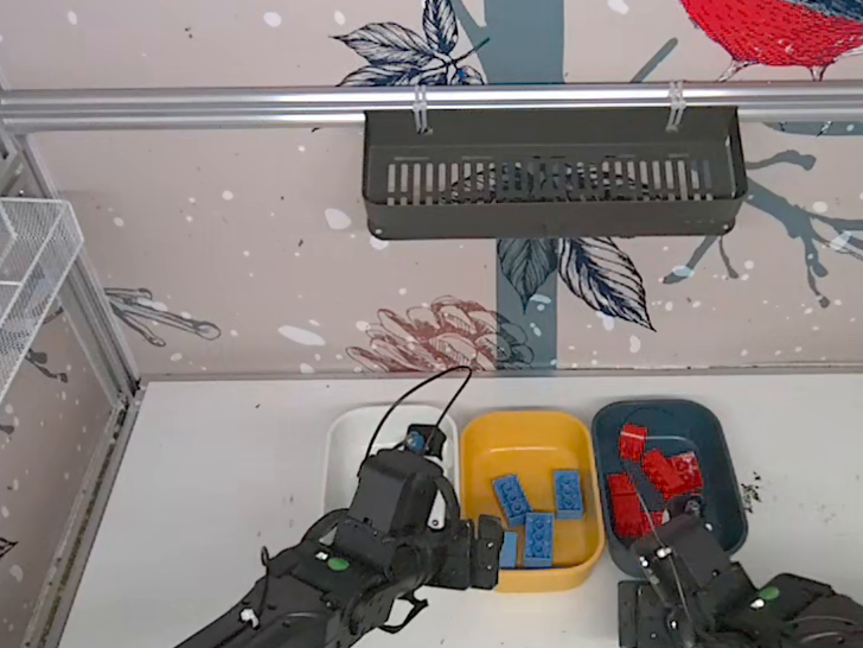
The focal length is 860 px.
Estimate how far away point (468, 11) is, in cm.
90.9
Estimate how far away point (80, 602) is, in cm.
101.2
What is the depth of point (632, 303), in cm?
120.2
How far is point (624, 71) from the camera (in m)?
0.959
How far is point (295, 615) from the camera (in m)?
0.581
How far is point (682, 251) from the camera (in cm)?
113.4
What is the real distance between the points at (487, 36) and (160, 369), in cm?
67.1
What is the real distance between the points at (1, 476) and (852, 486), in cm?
103.6
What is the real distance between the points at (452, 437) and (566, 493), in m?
0.159
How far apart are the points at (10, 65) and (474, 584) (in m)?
0.747
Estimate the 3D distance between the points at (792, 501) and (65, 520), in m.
0.945
